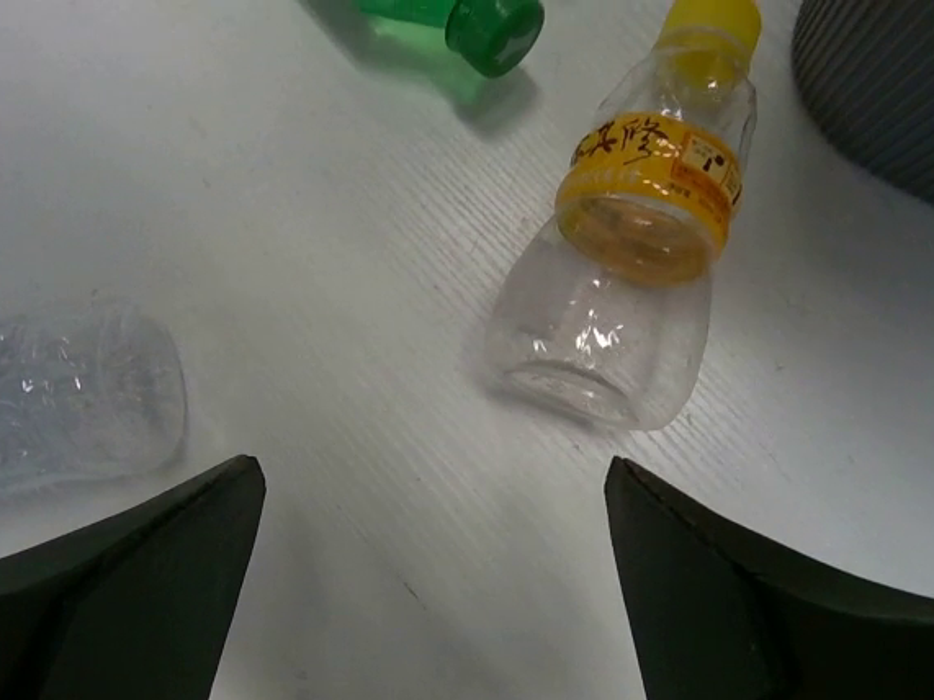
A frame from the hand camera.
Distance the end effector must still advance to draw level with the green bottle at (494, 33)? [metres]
About 0.147 m.

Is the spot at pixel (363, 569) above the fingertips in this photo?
No.

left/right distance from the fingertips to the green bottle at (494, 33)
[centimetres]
Right by 1.7 cm.

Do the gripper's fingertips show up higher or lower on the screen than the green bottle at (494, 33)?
Lower.

